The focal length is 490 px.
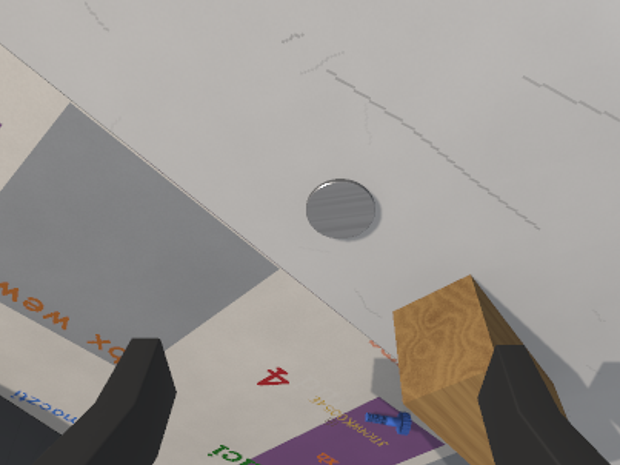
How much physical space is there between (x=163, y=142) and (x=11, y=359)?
0.424ft

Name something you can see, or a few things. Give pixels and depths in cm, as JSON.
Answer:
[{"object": "bolt", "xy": [397, 421], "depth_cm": 20.7}, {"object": "coin", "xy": [340, 208], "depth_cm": 14.7}, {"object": "block", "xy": [454, 367], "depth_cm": 14.1}]

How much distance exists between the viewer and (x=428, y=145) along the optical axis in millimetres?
135

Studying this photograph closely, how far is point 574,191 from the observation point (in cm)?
14.2

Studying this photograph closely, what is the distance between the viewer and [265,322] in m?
0.182

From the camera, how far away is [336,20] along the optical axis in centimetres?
11.8

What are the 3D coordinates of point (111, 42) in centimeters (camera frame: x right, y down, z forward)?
(-4.9, -4.7, 12.4)

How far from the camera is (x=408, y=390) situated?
147mm

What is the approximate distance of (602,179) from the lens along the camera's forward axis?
0.455 feet

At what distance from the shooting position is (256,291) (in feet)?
0.565

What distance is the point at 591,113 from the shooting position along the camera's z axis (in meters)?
0.127

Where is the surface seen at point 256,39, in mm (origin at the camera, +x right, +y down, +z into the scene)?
(-13, -47, 121)
